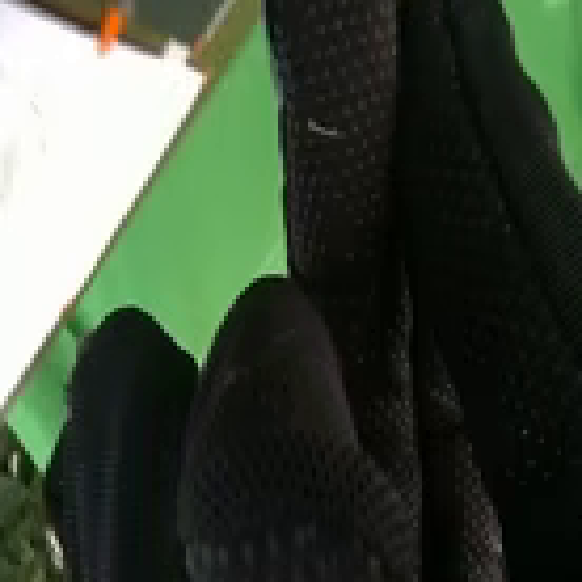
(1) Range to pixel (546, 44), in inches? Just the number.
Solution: 47.5
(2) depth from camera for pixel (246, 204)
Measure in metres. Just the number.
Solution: 1.282
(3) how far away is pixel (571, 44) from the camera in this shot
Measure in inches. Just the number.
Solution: 47.9
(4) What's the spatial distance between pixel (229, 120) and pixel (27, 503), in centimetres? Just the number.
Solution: 218.0
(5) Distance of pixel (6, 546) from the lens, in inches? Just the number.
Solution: 103.9
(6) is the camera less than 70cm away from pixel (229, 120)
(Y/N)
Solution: N.
